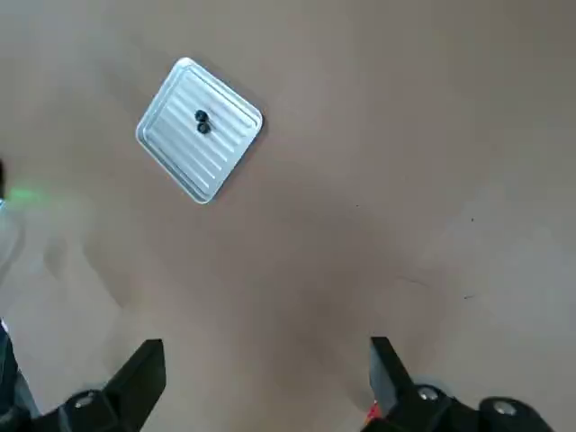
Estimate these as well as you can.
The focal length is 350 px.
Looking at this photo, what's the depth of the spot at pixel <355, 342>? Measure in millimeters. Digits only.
506

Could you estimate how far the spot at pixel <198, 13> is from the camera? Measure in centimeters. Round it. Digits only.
70

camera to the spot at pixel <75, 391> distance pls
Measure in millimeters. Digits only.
743

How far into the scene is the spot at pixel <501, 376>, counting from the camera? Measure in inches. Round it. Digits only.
17

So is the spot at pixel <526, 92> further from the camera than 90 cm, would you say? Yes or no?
no

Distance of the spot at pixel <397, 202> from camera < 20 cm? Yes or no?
no

